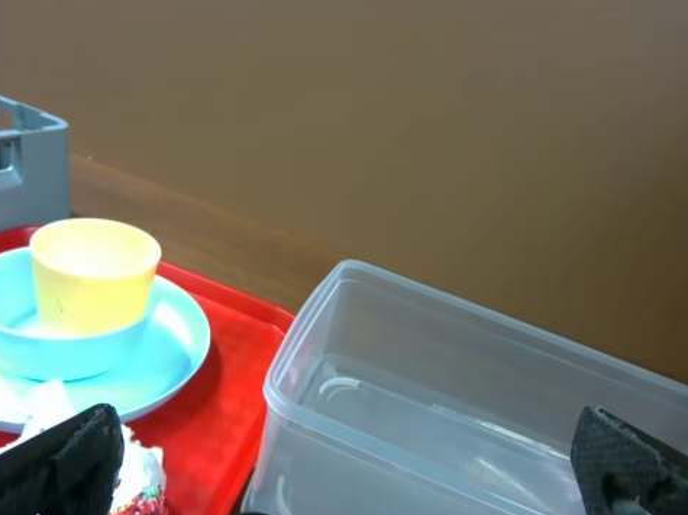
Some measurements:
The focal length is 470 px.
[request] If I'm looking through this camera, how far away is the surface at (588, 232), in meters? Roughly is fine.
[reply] 0.56 m
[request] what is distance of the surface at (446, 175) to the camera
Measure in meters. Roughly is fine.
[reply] 0.57 m
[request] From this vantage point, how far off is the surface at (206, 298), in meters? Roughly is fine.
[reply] 0.44 m
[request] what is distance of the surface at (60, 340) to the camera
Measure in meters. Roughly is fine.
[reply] 0.28 m
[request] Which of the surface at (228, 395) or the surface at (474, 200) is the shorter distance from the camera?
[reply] The surface at (228, 395)
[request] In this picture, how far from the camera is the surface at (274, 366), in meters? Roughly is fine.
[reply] 0.24 m
